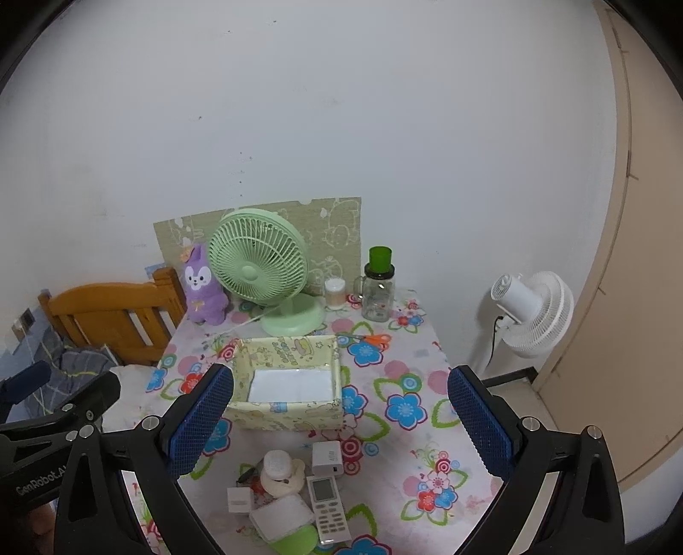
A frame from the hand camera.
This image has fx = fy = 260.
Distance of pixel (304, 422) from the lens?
It's 0.402 m away.
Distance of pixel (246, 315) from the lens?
It's 0.716 m away.
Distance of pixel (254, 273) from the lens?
It's 0.481 m away.
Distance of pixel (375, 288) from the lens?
It's 0.618 m away.
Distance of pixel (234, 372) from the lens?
It's 0.437 m away.
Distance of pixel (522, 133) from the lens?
It's 0.527 m away.
